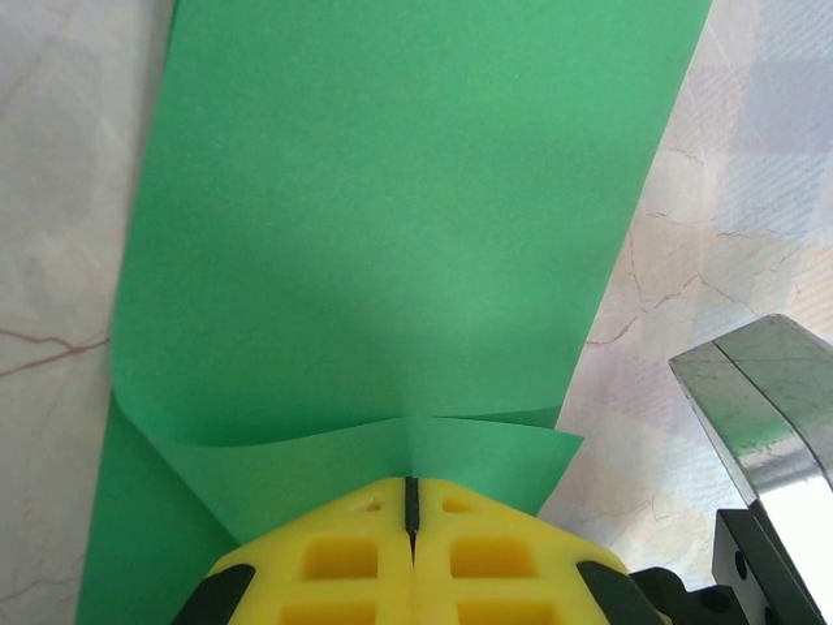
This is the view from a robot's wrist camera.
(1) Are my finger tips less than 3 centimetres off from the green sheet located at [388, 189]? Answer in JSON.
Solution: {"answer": false}
